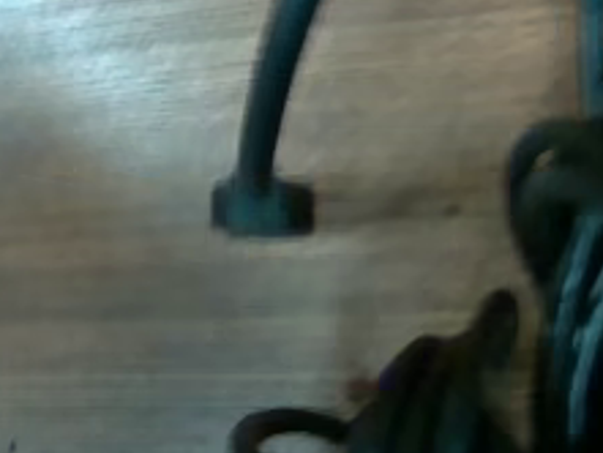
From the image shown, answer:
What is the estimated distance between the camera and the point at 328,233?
0.201 m

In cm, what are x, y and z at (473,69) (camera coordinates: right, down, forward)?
(3.7, -3.4, 18.6)

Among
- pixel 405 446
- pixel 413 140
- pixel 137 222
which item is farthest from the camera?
pixel 137 222

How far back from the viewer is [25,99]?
219 mm

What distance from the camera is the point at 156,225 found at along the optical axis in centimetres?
21.3

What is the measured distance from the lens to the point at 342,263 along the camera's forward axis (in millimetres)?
200

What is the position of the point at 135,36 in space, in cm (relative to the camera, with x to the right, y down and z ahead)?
(-3.9, -4.5, 20.8)

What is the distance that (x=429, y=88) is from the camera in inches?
7.47

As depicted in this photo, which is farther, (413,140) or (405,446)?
(413,140)

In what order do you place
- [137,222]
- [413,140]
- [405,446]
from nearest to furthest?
1. [405,446]
2. [413,140]
3. [137,222]

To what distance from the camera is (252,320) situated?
0.685 ft

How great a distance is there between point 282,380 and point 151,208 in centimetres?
5.1

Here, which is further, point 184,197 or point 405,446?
point 184,197

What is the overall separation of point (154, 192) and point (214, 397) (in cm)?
5.0

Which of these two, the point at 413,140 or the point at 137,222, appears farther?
the point at 137,222

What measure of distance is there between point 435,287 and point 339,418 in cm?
3.8

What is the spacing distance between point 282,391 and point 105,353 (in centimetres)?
4.6

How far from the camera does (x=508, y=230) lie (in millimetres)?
189

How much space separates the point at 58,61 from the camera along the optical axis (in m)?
0.215

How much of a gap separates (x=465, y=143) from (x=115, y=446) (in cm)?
11.3

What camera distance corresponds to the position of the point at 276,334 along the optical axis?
0.207 metres

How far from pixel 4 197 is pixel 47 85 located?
3.1 centimetres

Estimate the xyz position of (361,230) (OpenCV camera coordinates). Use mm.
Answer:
(14, 1, 198)
